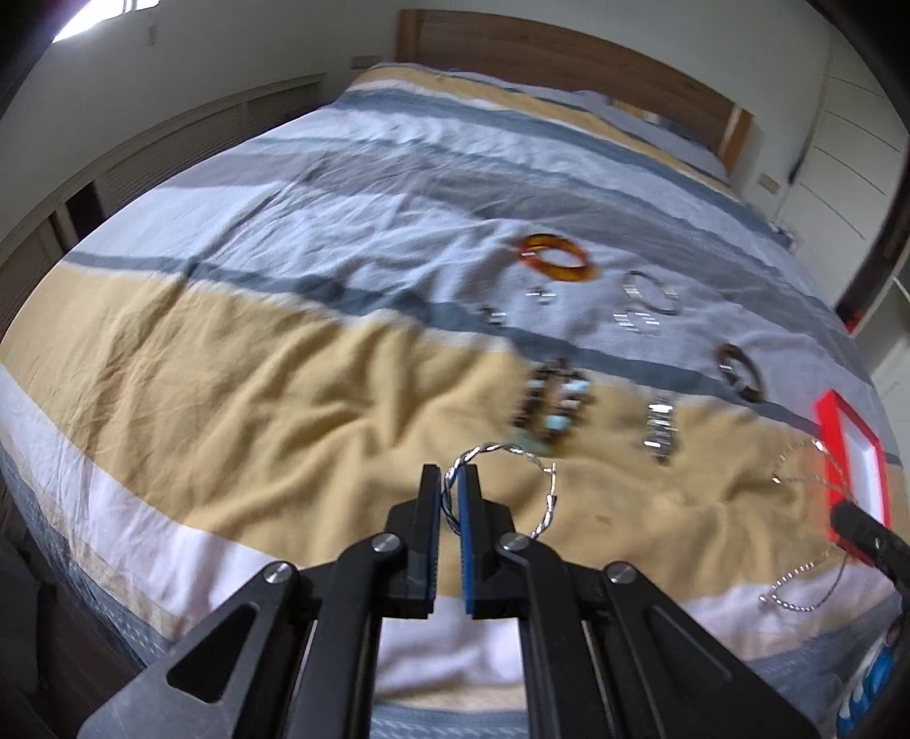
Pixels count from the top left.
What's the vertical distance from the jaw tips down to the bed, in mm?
I'd estimate 50 mm.
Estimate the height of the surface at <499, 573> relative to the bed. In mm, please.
It's 94 mm up.
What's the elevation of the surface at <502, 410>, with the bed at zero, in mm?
It's 0 mm up.
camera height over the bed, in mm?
It's 175 mm up.
